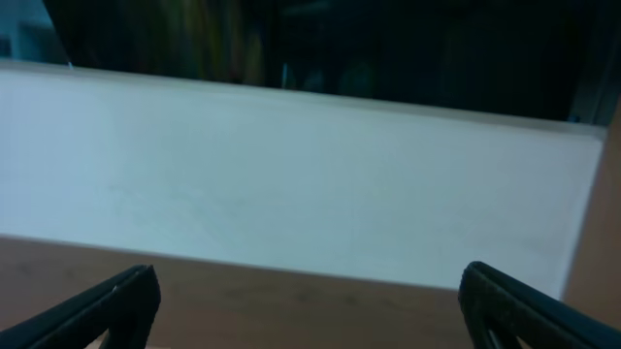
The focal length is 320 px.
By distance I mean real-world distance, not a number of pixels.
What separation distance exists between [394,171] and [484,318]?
22.19 inches

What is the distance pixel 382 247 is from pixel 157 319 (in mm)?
440

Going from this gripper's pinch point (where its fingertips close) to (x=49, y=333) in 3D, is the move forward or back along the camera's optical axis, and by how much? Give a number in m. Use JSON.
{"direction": "back", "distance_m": 0.037}

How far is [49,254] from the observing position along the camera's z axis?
0.641 metres

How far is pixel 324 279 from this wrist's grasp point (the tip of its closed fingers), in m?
0.610

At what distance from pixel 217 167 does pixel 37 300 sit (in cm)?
36.4

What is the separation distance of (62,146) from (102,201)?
0.134 m

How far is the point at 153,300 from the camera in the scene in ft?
0.307

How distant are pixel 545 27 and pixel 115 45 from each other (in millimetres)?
841

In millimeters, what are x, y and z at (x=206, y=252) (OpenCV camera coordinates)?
(-216, 169, 668)

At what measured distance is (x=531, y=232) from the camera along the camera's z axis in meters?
0.653

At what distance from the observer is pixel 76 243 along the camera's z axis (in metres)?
0.681

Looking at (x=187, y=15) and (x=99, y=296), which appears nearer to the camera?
(x=99, y=296)

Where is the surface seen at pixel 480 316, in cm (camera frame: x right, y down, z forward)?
(4.8, 3.9, 8.6)

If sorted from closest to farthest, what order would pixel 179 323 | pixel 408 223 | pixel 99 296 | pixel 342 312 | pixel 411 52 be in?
1. pixel 99 296
2. pixel 179 323
3. pixel 342 312
4. pixel 411 52
5. pixel 408 223

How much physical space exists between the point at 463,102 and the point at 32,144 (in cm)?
88.1

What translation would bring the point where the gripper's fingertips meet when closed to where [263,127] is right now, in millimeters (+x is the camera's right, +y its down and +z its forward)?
(-86, -123, 517)

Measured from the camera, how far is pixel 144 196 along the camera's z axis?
646mm

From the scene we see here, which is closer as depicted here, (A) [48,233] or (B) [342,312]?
(B) [342,312]

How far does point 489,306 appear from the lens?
0.081 meters

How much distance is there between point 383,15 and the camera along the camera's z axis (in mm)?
601

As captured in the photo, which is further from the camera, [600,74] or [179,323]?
[600,74]

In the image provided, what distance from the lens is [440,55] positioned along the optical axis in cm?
61.2

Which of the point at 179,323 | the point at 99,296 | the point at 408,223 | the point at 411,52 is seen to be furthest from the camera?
the point at 408,223

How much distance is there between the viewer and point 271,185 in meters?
0.636

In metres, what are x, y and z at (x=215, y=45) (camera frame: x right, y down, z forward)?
(-0.182, -0.254, 0.623)

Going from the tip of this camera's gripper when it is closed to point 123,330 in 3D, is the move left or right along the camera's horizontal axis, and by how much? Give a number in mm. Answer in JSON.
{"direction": "left", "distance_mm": 48}
